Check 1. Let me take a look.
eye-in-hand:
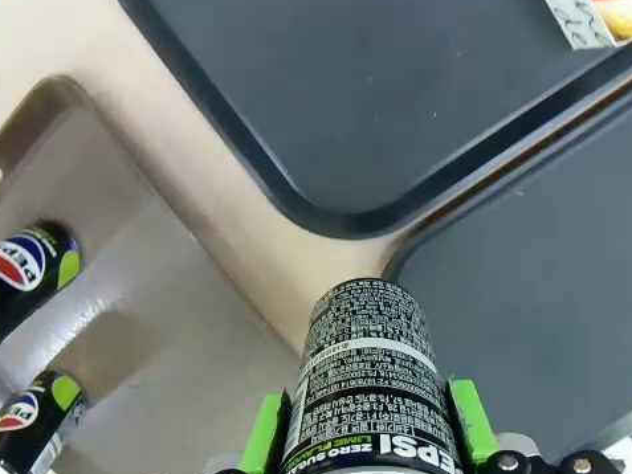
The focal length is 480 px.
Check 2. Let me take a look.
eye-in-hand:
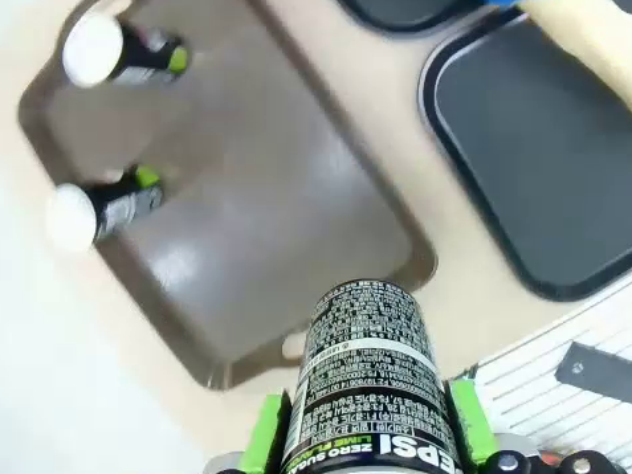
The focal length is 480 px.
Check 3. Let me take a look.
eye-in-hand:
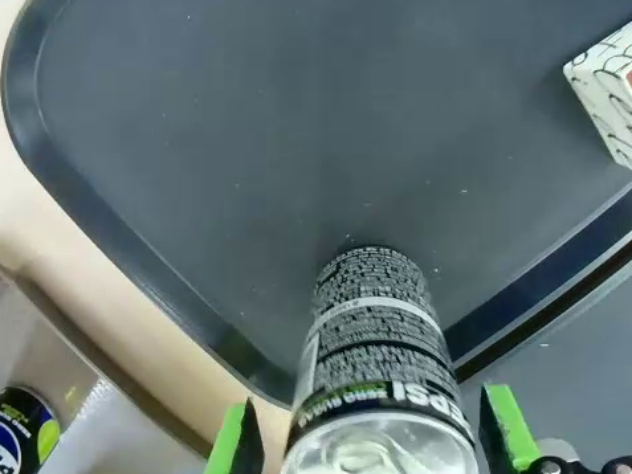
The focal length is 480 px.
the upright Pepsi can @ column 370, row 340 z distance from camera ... 13 cm
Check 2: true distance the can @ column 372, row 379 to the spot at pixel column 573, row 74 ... 36 cm
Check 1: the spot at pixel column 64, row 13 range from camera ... 26 cm
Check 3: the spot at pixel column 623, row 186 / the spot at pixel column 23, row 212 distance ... 30 cm
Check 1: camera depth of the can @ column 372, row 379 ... 12 cm
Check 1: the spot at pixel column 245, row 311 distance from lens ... 32 cm
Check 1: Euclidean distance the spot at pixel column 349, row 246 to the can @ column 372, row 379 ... 19 cm
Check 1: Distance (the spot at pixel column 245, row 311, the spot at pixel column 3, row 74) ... 25 cm
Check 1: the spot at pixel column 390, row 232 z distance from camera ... 29 cm
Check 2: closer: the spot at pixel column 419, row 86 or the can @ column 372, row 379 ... the can @ column 372, row 379
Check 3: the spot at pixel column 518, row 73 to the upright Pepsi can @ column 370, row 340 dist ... 13 cm
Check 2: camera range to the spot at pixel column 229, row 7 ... 39 cm
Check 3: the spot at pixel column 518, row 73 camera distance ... 18 cm
